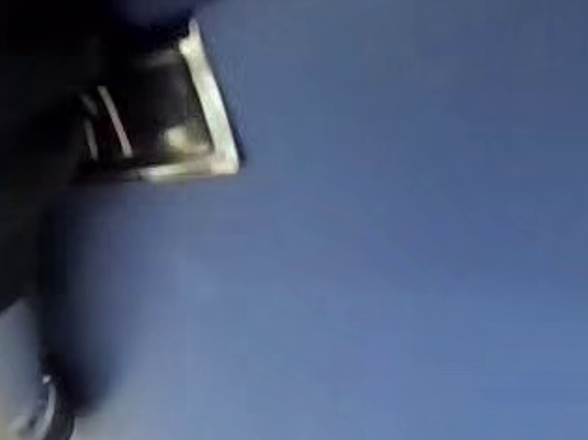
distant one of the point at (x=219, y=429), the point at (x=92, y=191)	the point at (x=219, y=429)
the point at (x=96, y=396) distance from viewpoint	14.3 cm
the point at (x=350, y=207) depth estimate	8.9 cm
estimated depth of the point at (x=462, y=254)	8.6 cm
